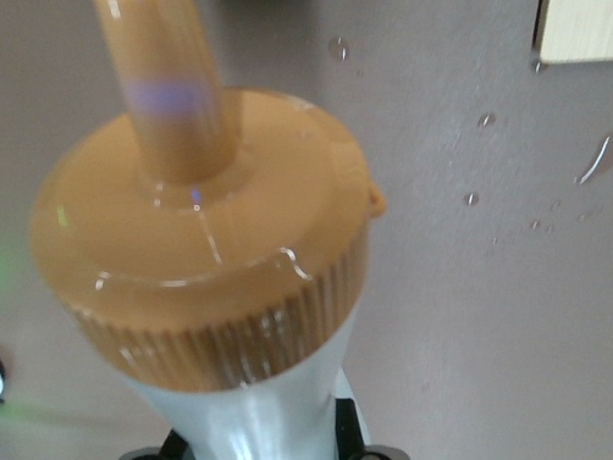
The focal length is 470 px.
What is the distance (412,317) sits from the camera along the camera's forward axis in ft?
1.461

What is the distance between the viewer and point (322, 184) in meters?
0.066

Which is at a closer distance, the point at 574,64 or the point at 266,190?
the point at 266,190

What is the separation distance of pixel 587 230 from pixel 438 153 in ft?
0.442

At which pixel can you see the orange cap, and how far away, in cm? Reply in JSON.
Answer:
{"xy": [202, 260], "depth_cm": 6.0}

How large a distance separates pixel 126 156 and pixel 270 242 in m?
0.027

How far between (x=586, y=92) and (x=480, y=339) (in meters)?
0.237

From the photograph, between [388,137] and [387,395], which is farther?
[387,395]

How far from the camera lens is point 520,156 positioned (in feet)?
1.130

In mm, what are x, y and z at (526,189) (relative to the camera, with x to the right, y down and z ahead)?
(166, -30, 357)

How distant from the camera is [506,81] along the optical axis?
0.317 meters

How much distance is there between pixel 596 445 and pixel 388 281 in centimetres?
31.9

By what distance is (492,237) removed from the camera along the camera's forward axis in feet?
1.261

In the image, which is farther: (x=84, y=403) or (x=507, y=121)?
(x=84, y=403)

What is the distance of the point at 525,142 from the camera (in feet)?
1.107

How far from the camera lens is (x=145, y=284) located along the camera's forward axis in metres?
0.059

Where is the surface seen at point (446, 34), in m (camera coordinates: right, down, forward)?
(0.090, -0.125, 0.307)

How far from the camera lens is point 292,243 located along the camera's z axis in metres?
0.062
